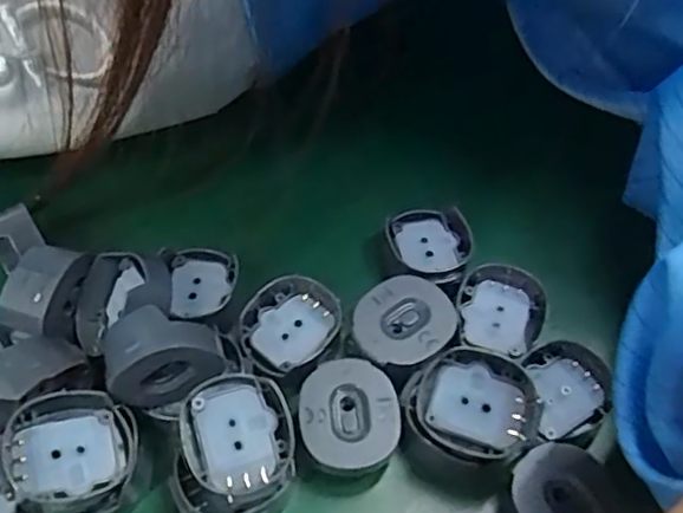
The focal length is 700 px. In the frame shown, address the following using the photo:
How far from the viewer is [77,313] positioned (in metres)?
0.188

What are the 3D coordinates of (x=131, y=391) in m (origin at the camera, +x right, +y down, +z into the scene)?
(-0.050, 0.032, 0.167)

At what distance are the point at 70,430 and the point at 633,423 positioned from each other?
0.399ft

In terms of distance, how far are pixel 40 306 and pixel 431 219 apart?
0.370ft

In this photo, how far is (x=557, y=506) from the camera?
160 mm

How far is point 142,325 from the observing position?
0.546ft

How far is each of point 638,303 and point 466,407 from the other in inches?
2.27

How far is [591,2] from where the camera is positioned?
7.42 inches

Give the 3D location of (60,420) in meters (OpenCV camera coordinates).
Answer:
(-0.065, 0.038, 0.162)

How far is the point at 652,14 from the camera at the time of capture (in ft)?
0.589

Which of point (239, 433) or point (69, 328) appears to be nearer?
point (239, 433)

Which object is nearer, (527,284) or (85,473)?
(85,473)

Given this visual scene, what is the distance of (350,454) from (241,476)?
0.085ft

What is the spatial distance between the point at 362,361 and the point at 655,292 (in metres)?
0.079

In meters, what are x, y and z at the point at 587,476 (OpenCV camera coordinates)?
(0.058, 0.052, 0.164)

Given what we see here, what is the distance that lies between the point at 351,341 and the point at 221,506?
52 mm

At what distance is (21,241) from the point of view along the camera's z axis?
184 millimetres

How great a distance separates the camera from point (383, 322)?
18.7cm

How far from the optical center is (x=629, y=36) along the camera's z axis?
0.189 m

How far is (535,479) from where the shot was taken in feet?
0.538
